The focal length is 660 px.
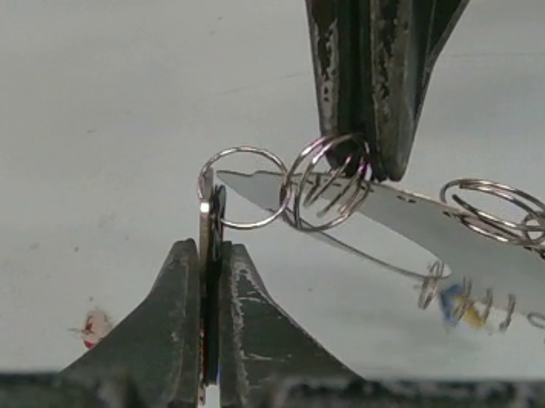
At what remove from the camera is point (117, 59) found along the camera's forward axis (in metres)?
0.58

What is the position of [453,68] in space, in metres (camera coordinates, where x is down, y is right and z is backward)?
(-0.088, 0.116, -0.432)

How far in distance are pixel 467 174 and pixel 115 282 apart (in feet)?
0.91

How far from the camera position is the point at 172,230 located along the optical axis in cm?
50.7

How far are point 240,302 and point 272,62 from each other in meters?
0.41

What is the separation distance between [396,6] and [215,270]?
0.06m

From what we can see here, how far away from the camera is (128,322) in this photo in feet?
0.31

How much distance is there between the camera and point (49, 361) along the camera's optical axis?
0.54 metres

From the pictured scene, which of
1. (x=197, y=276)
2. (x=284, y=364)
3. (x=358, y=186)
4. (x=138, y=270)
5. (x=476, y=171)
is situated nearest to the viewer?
(x=284, y=364)

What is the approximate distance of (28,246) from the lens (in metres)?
0.58

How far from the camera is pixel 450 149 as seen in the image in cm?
42.1

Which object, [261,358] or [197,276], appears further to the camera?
[197,276]

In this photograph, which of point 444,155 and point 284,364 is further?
point 444,155

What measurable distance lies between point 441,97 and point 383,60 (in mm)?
322

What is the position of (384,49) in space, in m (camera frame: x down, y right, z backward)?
(-0.029, 0.021, -0.124)

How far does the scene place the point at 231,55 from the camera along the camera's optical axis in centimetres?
51.8

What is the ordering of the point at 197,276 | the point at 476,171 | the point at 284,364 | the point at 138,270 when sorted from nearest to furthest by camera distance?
the point at 284,364 → the point at 197,276 → the point at 476,171 → the point at 138,270

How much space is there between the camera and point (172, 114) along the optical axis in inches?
20.99

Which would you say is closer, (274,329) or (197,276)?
(274,329)

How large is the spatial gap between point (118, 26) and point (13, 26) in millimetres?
151

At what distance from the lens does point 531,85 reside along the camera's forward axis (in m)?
0.41

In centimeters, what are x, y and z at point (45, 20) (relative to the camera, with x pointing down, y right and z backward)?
(-18.4, -22.8, -63.7)

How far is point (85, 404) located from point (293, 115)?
0.45m
